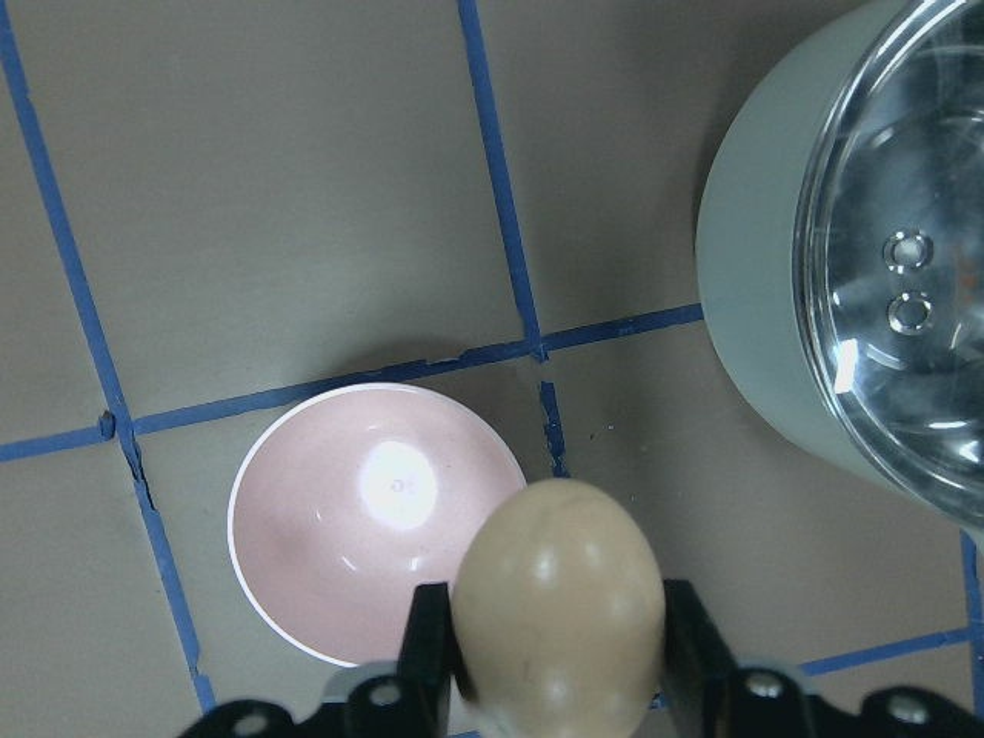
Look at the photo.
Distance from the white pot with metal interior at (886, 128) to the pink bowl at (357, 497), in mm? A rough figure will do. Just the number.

332

